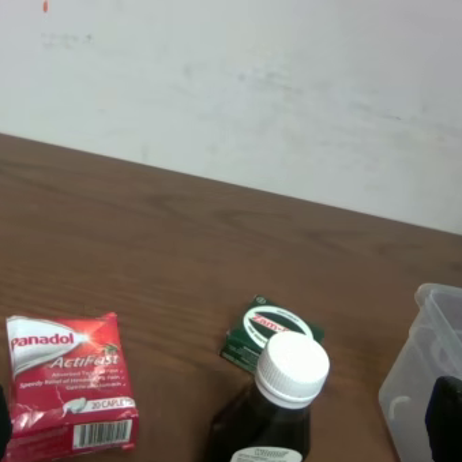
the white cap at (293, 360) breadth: 2.9 cm
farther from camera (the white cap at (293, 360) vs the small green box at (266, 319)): the small green box
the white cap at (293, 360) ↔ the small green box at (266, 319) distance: 15.4 cm
